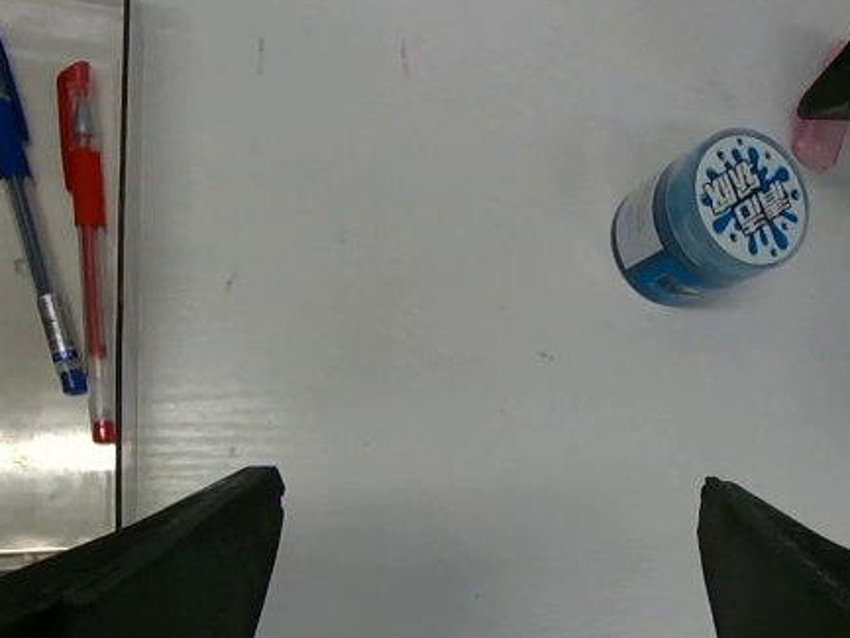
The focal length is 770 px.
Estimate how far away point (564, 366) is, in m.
0.368
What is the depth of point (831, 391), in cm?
42.5
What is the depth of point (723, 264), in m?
0.332
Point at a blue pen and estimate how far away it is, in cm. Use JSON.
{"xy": [2, 116], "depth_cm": 28.4}
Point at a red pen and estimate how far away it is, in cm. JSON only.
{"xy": [77, 106], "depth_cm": 29.6}
